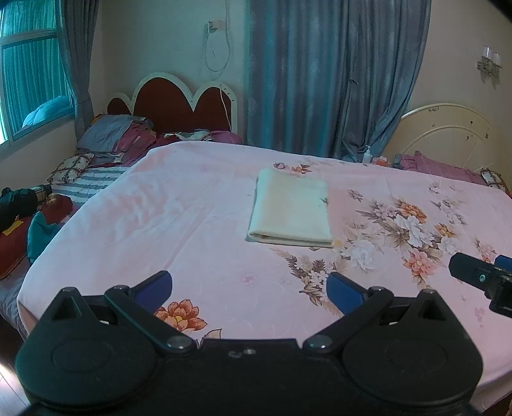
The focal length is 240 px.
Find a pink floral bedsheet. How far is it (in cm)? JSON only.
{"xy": [179, 224], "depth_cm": 53.2}
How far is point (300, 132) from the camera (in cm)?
185.0
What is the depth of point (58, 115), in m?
1.517
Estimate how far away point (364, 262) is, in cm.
44.7
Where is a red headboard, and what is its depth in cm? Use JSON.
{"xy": [179, 102], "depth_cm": 188.0}
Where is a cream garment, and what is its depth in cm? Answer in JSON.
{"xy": [292, 208], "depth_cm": 54.5}
